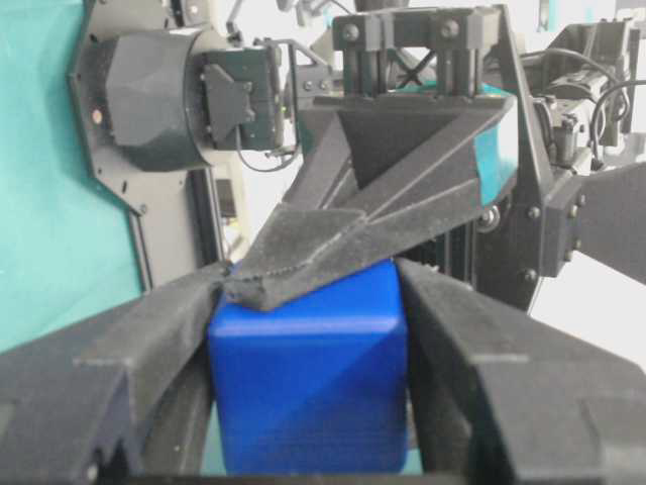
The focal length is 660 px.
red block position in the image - no red block visible
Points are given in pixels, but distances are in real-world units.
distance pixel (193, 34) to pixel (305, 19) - 58 centimetres
